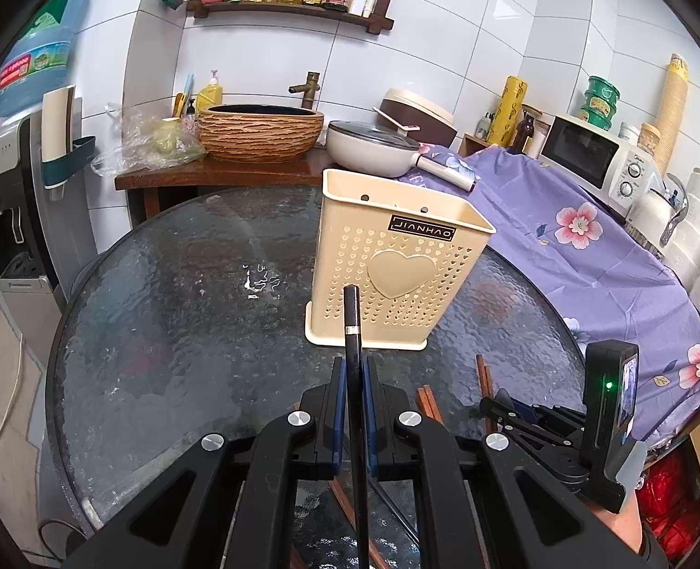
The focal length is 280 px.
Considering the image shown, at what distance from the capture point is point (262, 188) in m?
0.567

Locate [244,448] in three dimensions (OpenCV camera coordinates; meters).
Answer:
(-0.030, 0.045, 0.065)

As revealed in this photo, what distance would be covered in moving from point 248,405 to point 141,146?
0.745 m

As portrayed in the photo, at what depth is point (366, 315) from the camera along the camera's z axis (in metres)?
0.259

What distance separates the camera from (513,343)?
0.345m

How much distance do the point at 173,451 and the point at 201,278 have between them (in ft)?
0.705

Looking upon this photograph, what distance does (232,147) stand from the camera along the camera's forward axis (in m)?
0.624

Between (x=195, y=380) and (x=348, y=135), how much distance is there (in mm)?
681

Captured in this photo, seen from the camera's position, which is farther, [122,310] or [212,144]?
[212,144]

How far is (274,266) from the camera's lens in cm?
36.5

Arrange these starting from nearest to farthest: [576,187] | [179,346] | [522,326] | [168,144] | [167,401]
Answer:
1. [167,401]
2. [179,346]
3. [522,326]
4. [168,144]
5. [576,187]

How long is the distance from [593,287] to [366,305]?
0.678 meters

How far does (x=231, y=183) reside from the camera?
2.065 ft

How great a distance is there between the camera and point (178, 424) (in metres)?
0.178

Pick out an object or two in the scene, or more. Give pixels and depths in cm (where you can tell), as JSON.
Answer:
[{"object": "water dispenser", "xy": [17, 203]}, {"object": "white lidded pan", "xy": [370, 149], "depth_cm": 68.3}, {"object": "black chopstick", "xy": [351, 314], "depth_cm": 11.3}, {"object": "cream perforated utensil holder", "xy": [402, 268], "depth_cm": 22.4}, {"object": "microwave", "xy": [594, 157]}, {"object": "wooden basin", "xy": [261, 130], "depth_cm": 59.7}]

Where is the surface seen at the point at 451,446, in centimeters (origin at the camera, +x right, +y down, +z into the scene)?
(2.5, 4.0, 5.8)

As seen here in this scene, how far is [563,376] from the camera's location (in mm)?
308

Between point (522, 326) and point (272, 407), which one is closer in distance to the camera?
point (272, 407)
